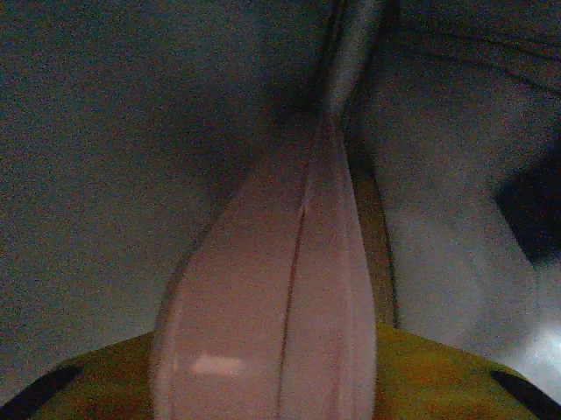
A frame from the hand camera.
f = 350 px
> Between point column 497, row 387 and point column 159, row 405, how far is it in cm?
6 cm
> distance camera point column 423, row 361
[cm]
7 cm
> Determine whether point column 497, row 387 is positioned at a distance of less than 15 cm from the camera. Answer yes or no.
Yes
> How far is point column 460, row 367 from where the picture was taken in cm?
7 cm
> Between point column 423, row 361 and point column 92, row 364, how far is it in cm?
7 cm
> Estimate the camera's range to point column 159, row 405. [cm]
5 cm
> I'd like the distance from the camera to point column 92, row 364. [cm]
7 cm
